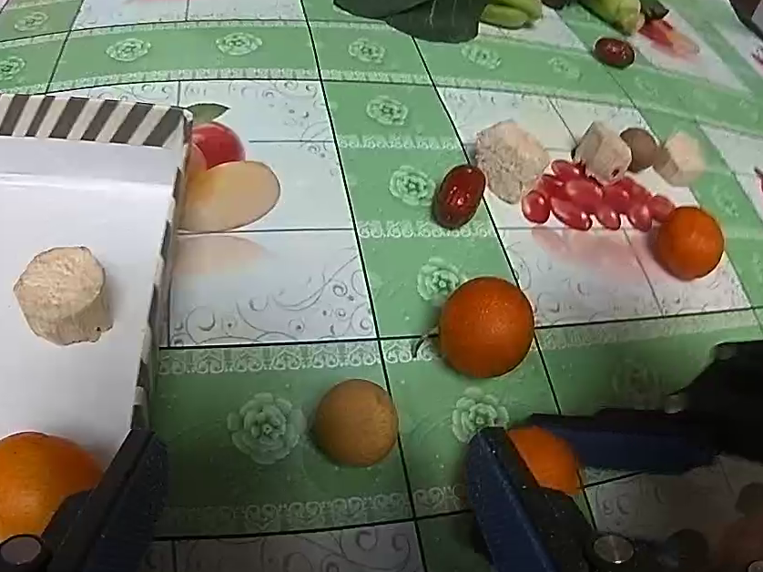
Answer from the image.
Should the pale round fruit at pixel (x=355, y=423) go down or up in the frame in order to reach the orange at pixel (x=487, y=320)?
Up.
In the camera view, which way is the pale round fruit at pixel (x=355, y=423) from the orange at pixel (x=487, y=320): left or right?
Left.
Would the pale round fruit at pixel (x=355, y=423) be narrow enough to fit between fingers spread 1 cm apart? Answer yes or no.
No.
